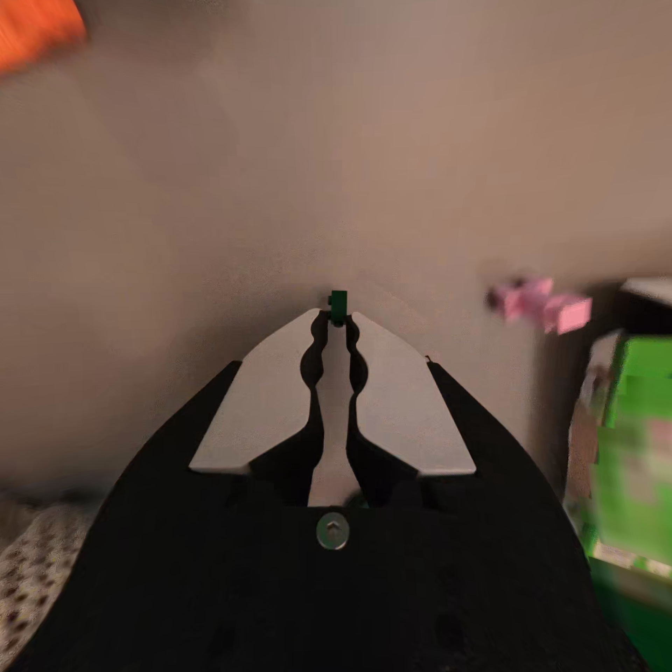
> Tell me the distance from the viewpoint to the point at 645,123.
0.131 meters
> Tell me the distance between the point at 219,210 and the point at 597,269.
0.211 meters
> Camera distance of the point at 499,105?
0.125 meters
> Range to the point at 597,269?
0.163 meters
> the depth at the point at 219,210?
0.137 meters
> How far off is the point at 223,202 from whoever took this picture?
0.136 meters
